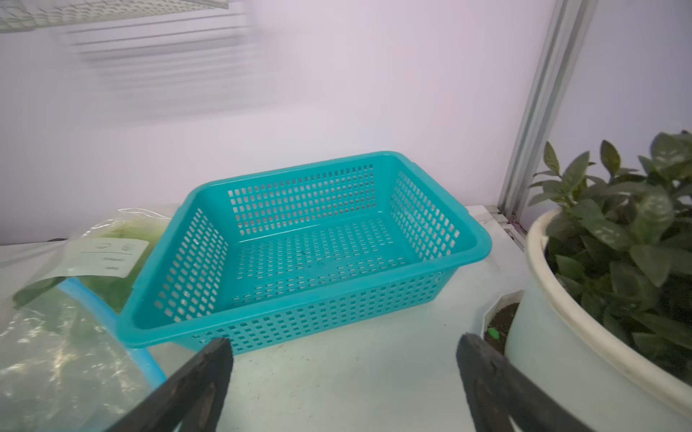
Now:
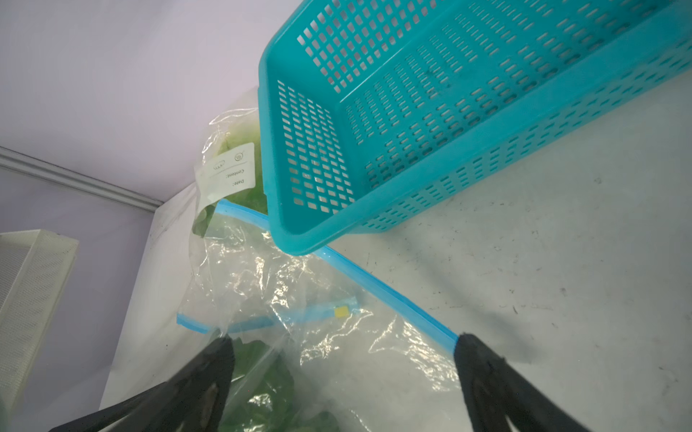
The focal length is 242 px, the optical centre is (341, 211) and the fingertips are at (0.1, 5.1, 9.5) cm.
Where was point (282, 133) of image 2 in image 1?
[177, 246]
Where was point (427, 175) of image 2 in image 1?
[260, 310]
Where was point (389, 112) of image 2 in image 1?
[269, 265]
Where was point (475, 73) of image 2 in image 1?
[325, 266]
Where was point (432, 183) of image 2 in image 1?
[258, 318]
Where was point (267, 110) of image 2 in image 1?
[177, 224]
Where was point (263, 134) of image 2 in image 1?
[162, 240]
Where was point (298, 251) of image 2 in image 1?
[131, 342]
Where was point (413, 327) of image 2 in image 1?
out of view
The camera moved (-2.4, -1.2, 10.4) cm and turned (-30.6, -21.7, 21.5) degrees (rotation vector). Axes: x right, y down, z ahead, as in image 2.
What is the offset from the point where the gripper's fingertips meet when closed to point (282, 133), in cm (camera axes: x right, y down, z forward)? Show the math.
In image 1: (177, 246)
Lens distortion: small, but non-square pixels can throw off triangulation
Depth: about 22.8 cm
Right of the camera: about -5.6 cm
Down from the camera: about -6.9 cm
Offset = (right, down, depth) - fingertips = (-5.6, -6.9, 22.8) - (0.1, 5.1, 9.5) = (-5.7, -12.0, 13.3) cm
Between the fingers? no
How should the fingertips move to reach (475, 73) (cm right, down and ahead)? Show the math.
In image 1: (325, 266)
Lens distortion: small
With the camera's turn undone = (325, 266) rotated by (30.6, 21.7, -21.5) degrees = (417, 117)
Disparity in x = 417 - 475 = -58 px
Pixels from centre = 417 - 341 = 76 px
Depth = (focal length * move right - pixels from centre * move ahead) / disparity = (242 * (-2.4) - 76 * 10.4) / (-58) = (-580.8 - 790.4) / (-58) = -1371.2 / (-58) = 23.6 cm
Right of the camera: about 13.0 cm
Down from the camera: about -12.6 cm
Offset = (right, down, depth) - fingertips = (13.0, -12.6, 23.6) - (0.1, 5.1, 9.5) = (12.9, -17.7, 14.1) cm
Between the fingers? no
